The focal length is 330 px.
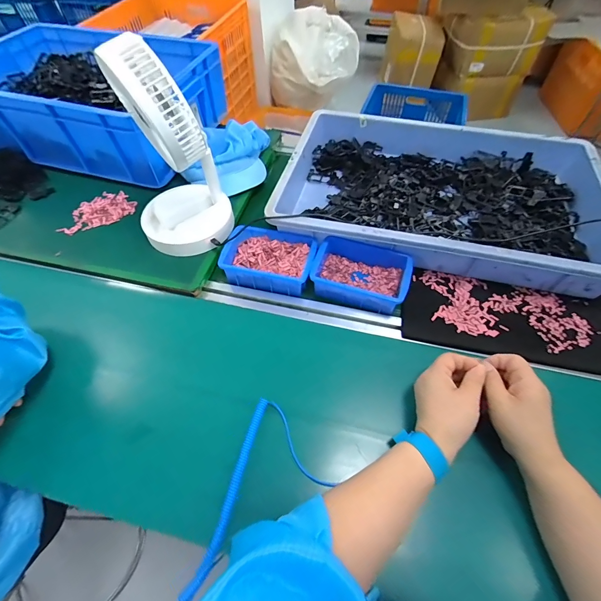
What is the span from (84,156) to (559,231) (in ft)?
2.900

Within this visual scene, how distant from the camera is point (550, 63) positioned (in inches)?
56.75

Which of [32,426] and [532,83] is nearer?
[32,426]

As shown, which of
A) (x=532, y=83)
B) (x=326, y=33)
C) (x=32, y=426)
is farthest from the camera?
(x=532, y=83)

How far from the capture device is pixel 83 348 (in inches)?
19.40

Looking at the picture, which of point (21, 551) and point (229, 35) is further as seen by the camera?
point (229, 35)

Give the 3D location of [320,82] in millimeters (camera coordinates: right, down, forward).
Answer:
(81, -872, 1303)

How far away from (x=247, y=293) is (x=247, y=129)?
0.355m

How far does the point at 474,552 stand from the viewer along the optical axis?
0.380m

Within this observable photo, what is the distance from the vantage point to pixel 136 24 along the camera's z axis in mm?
1225

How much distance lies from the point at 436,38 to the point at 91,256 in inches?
76.90

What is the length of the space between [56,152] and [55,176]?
50mm

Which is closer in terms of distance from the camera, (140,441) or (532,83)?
(140,441)

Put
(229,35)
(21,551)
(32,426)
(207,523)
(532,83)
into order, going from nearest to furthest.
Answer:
(207,523), (32,426), (21,551), (229,35), (532,83)

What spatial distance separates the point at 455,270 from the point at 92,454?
57.6 cm

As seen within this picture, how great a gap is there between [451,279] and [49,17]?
6.236ft

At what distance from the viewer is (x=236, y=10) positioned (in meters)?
1.082

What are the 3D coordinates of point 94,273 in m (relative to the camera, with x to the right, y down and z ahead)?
(-0.350, -0.047, 0.554)

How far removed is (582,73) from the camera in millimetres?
1208

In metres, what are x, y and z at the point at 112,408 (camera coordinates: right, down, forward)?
(-0.257, 0.148, 0.445)

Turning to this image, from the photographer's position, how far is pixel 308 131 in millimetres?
666

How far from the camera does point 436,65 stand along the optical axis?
1807 millimetres

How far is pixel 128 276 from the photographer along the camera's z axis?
1.801ft
